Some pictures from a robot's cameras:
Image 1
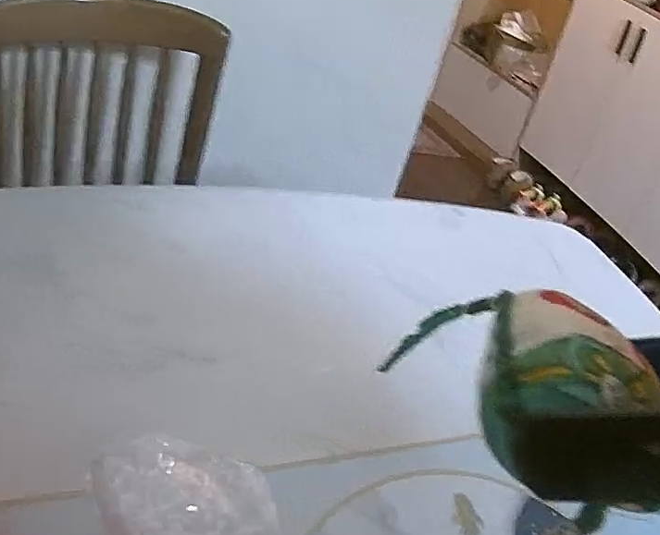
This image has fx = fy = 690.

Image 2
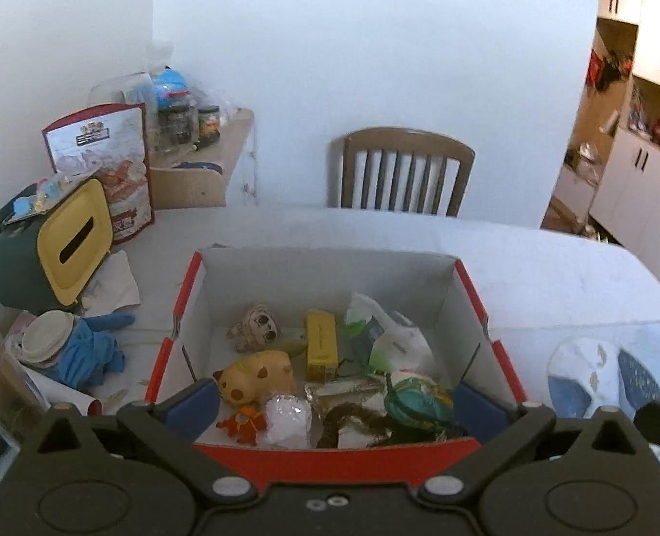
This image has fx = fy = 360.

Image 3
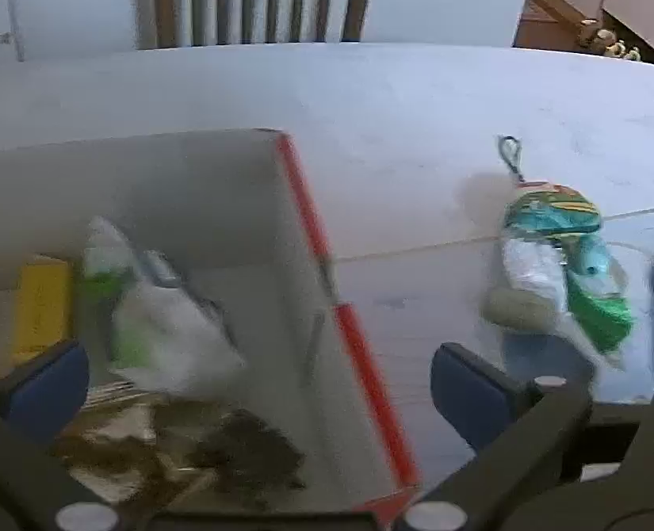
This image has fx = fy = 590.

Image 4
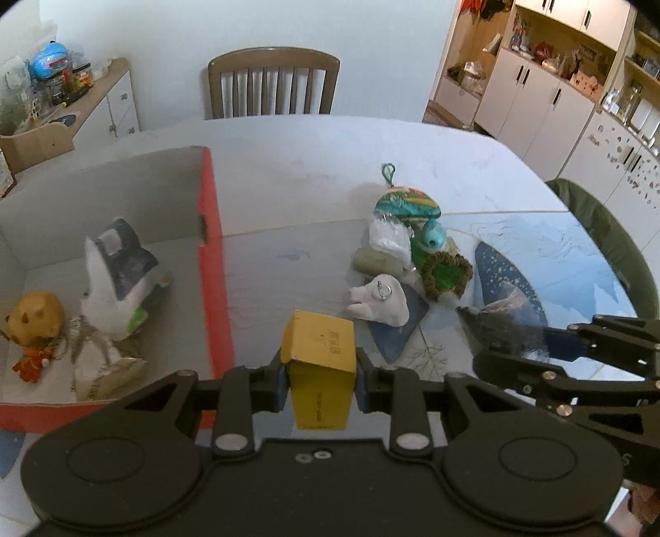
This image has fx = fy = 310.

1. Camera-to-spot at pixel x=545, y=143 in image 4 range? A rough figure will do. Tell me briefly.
Estimated at 64 in.
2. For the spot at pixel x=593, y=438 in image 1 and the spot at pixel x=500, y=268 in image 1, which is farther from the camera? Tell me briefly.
The spot at pixel x=500, y=268 in image 1, it's more distant.
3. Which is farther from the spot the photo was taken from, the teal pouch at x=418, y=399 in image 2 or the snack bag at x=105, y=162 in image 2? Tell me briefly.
It would be the snack bag.
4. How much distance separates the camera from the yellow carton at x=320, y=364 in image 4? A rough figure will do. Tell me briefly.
5 in, roughly.
